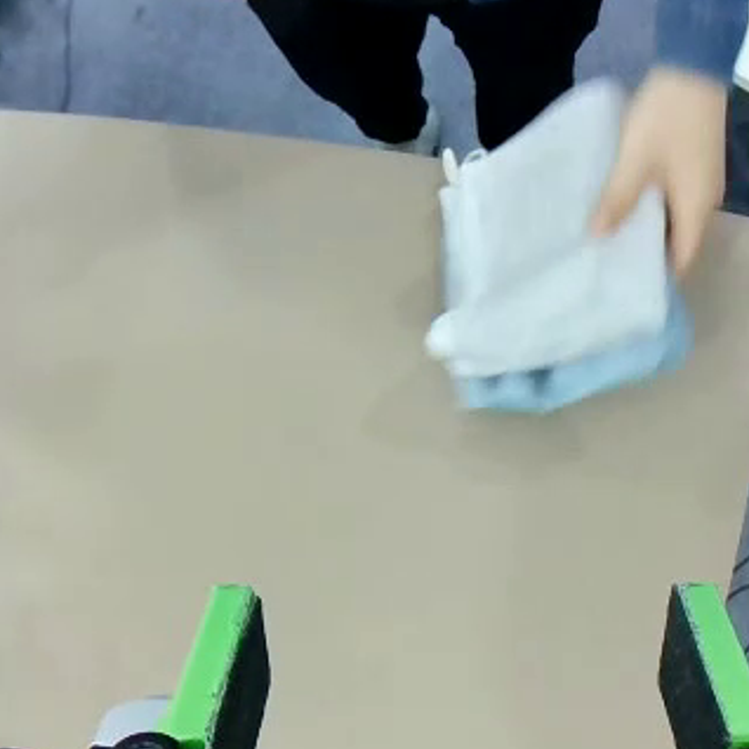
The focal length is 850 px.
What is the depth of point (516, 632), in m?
0.61
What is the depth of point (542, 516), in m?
0.62
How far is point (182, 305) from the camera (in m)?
0.69
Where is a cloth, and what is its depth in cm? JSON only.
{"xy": [559, 316], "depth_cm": 56.1}
